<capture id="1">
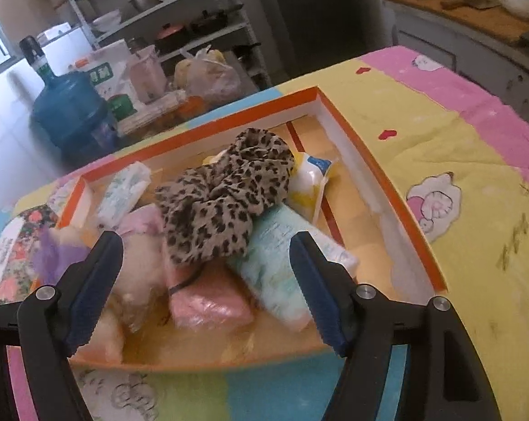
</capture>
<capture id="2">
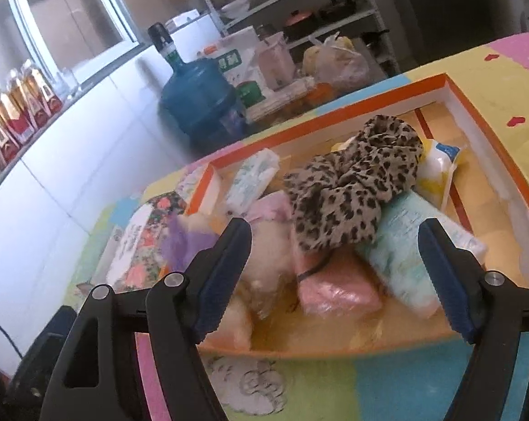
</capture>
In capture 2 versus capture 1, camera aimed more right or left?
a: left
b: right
a
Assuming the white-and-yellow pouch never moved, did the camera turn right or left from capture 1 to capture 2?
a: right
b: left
b
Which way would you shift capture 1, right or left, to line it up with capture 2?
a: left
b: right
b
